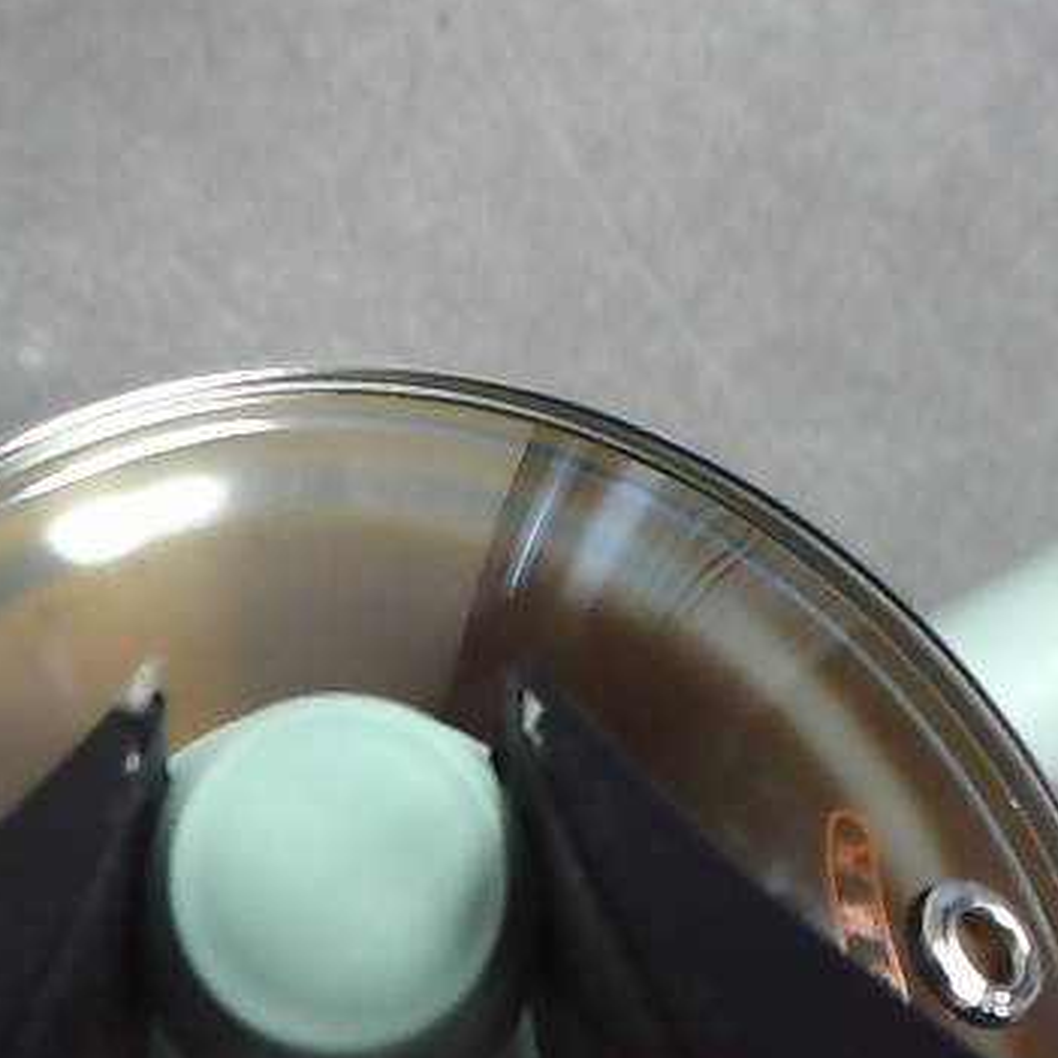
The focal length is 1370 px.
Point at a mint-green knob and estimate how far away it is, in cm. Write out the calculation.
Position in the image: (336, 851)
Edge pixels: (149, 905), (525, 905)
Span in pixels = 525 - 149 = 376 px
True span: about 2.7 cm
Distance from the camera = focal length * true span / span in pixels = 1370 * 2.7 / 376 = 9.8 cm
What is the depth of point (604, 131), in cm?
43.2
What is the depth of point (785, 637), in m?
0.161
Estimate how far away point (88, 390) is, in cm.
37.1
